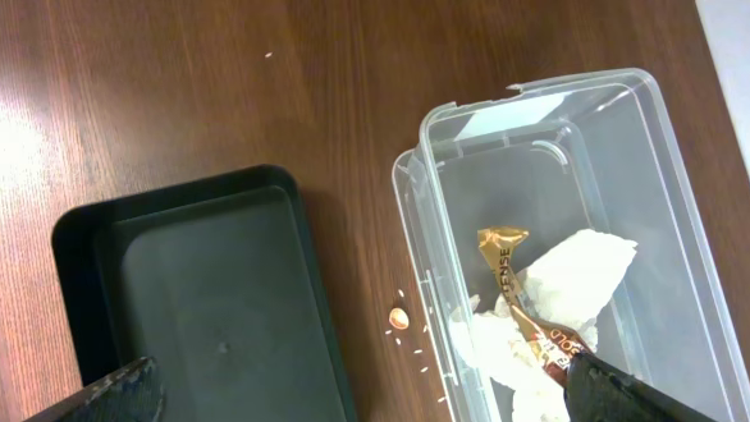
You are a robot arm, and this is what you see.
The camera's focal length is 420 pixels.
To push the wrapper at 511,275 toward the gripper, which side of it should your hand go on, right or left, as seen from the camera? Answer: right
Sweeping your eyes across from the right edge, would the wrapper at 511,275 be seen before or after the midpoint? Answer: before
